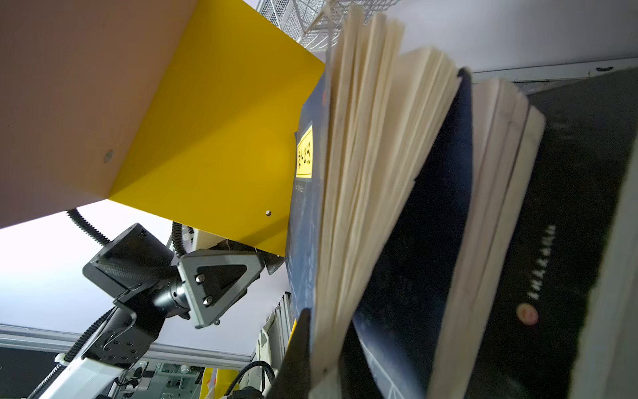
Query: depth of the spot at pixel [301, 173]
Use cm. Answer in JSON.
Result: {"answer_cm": 18.4}
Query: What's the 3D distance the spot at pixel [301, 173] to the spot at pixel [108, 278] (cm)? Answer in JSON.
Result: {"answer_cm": 27.5}
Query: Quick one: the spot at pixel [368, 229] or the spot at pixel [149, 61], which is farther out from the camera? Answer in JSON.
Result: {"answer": "spot at pixel [149, 61]"}
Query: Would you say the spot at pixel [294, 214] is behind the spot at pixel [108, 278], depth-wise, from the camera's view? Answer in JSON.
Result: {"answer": false}
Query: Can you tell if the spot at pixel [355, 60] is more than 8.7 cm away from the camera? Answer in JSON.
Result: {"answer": false}
